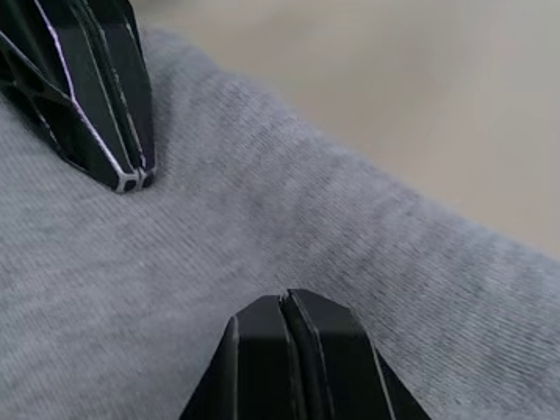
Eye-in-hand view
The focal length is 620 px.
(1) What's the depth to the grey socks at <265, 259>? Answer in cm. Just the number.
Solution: 10.7
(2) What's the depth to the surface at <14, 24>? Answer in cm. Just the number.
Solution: 12.5
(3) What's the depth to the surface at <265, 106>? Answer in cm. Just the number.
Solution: 12.6
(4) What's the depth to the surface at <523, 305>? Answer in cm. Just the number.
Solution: 8.8
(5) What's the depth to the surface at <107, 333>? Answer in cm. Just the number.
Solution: 9.0
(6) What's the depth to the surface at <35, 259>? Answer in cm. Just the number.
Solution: 10.1
